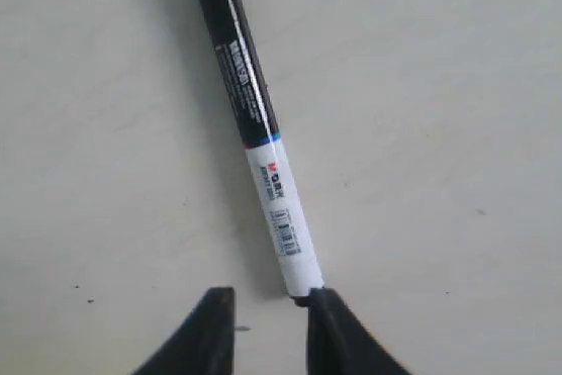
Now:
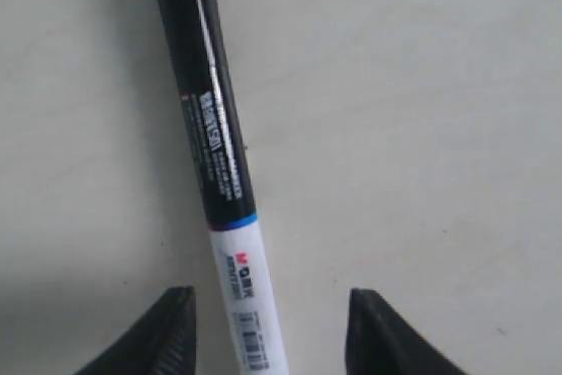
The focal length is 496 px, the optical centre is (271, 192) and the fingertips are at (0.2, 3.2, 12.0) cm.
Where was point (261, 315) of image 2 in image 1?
[291, 211]
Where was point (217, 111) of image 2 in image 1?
[243, 55]
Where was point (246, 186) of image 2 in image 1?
[269, 111]
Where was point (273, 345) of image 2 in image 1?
[302, 234]
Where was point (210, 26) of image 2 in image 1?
out of view
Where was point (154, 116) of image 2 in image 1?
[195, 70]
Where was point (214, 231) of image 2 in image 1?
[249, 149]
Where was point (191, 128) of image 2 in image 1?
[225, 71]
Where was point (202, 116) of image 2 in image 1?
[232, 60]
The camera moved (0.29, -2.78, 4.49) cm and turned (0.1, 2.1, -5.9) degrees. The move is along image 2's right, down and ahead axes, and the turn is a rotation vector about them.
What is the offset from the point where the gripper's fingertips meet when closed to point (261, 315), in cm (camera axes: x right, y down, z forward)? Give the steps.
Match in image 1: (291, 211)
Lens distortion: small
With the camera's turn undone = (291, 211) rotated by (-0.1, -2.1, 5.9) degrees = (271, 213)
Shift in y = 213 - 315 = -102 px
Pixels from centre = 213 - 192 = 21 px
Depth = (focal length * move down - pixels from centre * move ahead) / shift = (496 * (-2.78) - 21 * 4.49) / (-102) = (-1378.88 - 94.29) / (-102) = -1473.17 / (-102) = 14.4 cm
Right of the camera = (x - centre x) * depth / focal length = (261 - 271) * 14.4 / 496 = -0.3 cm
Down from the camera = (y - centre y) * depth / focal length = (315 - 192) * 14.4 / 496 = 3.6 cm
From the fingertips = (right, down, depth) - fingertips = (-0.3, 3.6, 14.4) - (0.2, 3.2, 12.0) = (-0.5, 0.4, 2.4) cm
Between the fingers? no
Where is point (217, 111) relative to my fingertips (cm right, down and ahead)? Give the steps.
Match in image 1: (243, 55)
Lens distortion: small
With the camera's turn undone = (243, 55) rotated by (-0.1, -2.1, 5.9) degrees = (239, 53)
Shift in y = 53 - 111 = -58 px
Pixels from centre = 53 - 192 = -139 px
Depth = (focal length * move down - pixels from centre * move ahead) / shift = (496 * (-2.78) - (-139) * 4.49) / (-58) = (-1378.88 - (-624.11)) / (-58) = -754.77 / (-58) = 13.0 cm
Right of the camera = (x - centre x) * depth / focal length = (217 - 271) * 13.0 / 496 = -1.4 cm
Down from the camera = (y - centre y) * depth / focal length = (111 - 192) * 13.0 / 496 = -2.1 cm
From the fingertips = (right, down, depth) - fingertips = (-1.4, -2.1, 13.0) - (0.2, 3.2, 12.0) = (-1.6, -5.3, 1.0) cm
Between the fingers? no
